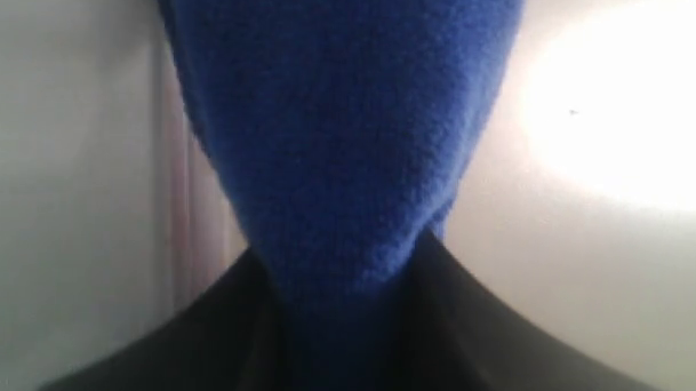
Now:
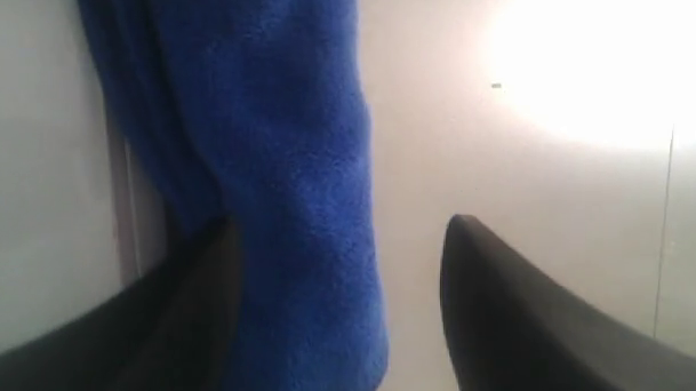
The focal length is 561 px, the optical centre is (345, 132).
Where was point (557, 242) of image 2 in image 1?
[642, 296]
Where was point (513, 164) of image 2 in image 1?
[597, 202]
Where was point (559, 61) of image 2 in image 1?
[643, 92]
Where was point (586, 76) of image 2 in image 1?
[671, 111]
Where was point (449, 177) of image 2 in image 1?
[530, 211]
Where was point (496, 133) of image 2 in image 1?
[579, 165]
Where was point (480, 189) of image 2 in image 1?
[562, 227]
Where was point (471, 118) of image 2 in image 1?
[553, 146]
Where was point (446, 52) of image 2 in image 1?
[528, 70]
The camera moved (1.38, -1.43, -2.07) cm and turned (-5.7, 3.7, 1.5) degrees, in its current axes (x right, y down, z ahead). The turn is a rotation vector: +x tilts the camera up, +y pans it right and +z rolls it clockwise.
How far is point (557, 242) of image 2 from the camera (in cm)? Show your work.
In image 1: (642, 296)
Lens distortion: small
Corrected for the turn = (642, 296) rotated by (5.7, -3.7, -1.5) degrees = (594, 226)
Parallax in x = 594 - 557 = 37 px
Pixels from centre = 594 - 345 = 249 px
Depth = (focal length * move right - pixels from centre * move ahead) / parallax = (561 * 1.38 - 249 * (-2.07)) / 37 = (774.18 - (-515.43)) / 37 = 1289.61 / 37 = 34.9 cm
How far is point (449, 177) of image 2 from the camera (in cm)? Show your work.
In image 1: (530, 211)
Lens distortion: small
Corrected for the turn = (530, 211) rotated by (5.7, -3.7, -1.5) degrees = (490, 149)
Parallax in x = 490 - 449 = 41 px
Pixels from centre = 490 - 345 = 145 px
Depth = (focal length * move right - pixels from centre * move ahead) / parallax = (561 * 1.38 - 145 * (-2.07)) / 41 = (774.18 - (-300.15)) / 41 = 1074.33 / 41 = 26.2 cm
